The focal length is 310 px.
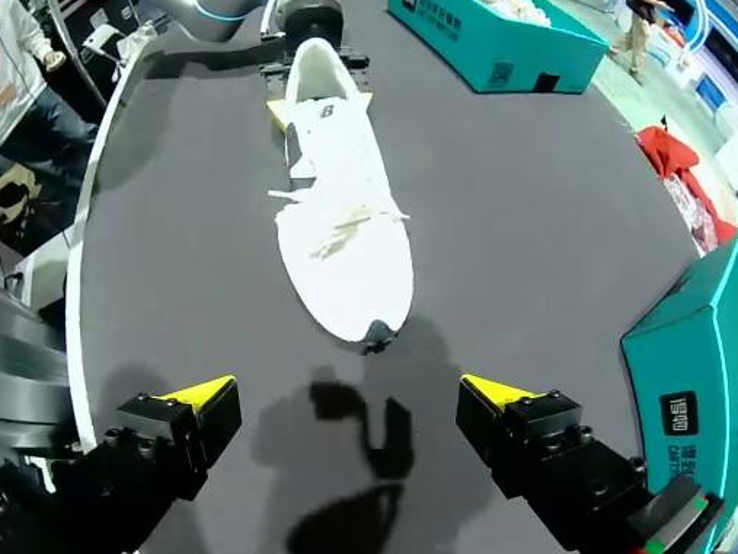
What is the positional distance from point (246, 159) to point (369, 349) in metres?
0.262

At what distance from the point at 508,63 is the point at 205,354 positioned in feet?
1.777

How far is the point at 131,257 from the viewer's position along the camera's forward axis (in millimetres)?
288

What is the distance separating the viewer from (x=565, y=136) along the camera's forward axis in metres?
0.377

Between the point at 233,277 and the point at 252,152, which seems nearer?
the point at 233,277

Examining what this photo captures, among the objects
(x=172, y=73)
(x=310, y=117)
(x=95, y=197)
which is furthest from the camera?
(x=172, y=73)

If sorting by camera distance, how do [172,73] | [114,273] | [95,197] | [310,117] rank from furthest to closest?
[172,73] > [95,197] > [114,273] > [310,117]

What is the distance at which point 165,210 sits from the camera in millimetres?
309

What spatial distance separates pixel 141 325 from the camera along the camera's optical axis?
262 millimetres

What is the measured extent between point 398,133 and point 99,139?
549mm

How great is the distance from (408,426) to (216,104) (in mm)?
492

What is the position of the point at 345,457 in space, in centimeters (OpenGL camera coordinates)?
(-1.8, -15.5, -23.3)

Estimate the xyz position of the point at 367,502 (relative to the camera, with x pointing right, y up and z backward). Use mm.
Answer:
(2, -197, -218)

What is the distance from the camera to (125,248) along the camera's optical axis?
29.2 centimetres

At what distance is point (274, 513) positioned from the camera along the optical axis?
0.210 m

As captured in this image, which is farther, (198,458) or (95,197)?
(95,197)

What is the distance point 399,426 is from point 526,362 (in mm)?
135

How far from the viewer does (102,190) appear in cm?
32.4

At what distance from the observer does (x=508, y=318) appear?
0.277 meters

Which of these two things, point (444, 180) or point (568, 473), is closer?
point (568, 473)

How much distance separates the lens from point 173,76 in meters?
0.418

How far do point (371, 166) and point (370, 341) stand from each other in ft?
0.452

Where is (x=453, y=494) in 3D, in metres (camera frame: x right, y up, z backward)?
(0.080, -0.196, -0.221)
